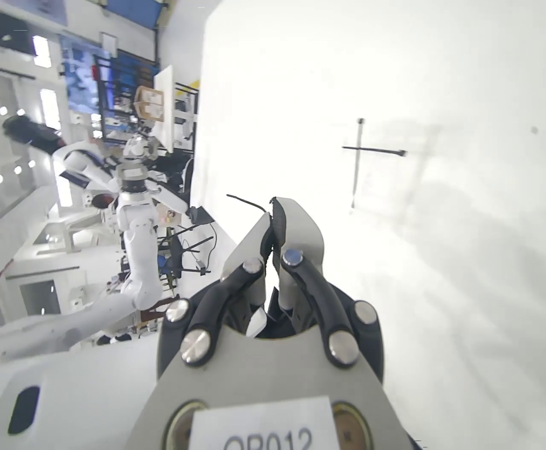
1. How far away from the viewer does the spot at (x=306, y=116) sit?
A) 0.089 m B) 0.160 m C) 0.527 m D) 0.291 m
D
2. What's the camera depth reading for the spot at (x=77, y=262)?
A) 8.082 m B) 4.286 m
B
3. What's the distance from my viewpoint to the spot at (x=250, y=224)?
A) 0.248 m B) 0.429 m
B
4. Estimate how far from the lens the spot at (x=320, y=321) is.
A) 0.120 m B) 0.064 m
B
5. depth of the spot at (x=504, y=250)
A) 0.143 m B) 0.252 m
A
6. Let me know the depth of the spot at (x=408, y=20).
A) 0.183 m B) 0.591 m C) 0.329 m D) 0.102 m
A
